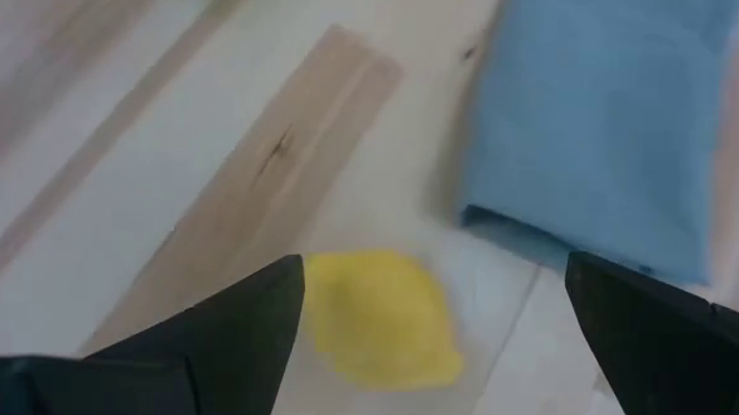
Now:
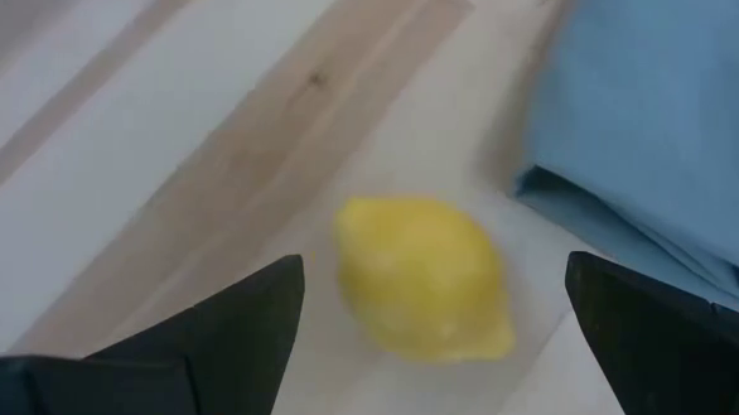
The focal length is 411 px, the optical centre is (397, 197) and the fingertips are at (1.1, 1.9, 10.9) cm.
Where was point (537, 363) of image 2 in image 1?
[488, 383]
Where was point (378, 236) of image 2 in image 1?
[343, 284]
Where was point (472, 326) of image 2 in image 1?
[428, 355]
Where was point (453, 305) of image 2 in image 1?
[414, 337]
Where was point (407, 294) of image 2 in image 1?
[377, 330]
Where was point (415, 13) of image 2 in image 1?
[358, 82]
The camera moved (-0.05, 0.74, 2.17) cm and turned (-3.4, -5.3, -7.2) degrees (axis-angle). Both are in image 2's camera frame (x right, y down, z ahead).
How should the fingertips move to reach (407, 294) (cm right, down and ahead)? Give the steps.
Match in image 1: (377, 330)
Lens distortion: small
Without the rotation = (377, 330) rotated by (3.4, 5.3, 7.2) degrees = (400, 302)
Parallax in y = 302 - 294 = 8 px, too small to triangulate
Estimated depth ≈ 12.0 cm
Right of the camera = (x - centre x) × depth / focal length = (407 - 397) × 12.0 / 411 = 0.3 cm
Down from the camera = (y - centre y) × depth / focal length = (294 - 197) × 12.0 / 411 = 2.8 cm
From the fingertips = (right, down, depth) - fingertips = (0.3, 2.8, 12.0) - (1.1, 1.9, 10.9) = (-0.8, 0.9, 1.1) cm
Between the fingers? maybe
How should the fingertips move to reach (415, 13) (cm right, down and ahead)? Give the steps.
Match in image 1: (358, 82)
Lens distortion: small
Without the rotation = (358, 82) rotated by (3.4, 5.3, 7.2) degrees = (412, 54)
Parallax in y = 54 - 13 = 41 px
Pixels from centre = 54 - 197 = -143 px
Depth = (focal length × move down - pixels from centre × move ahead) / parallax = (411 × 0.74 - (-143) × 2.17) / 41 = (304.14 - (-310.31)) / 41 = 614.45 / 41 = 15.0 cm
Right of the camera = (x - centre x) × depth / focal length = (415 - 397) × 15.0 / 411 = 0.7 cm
Down from the camera = (y - centre y) × depth / focal length = (13 - 197) × 15.0 / 411 = -6.7 cm
From the fingertips = (right, down, depth) - fingertips = (0.7, -6.7, 15.0) - (1.1, 1.9, 10.9) = (-0.4, -8.6, 4.1) cm
Between the fingers? no
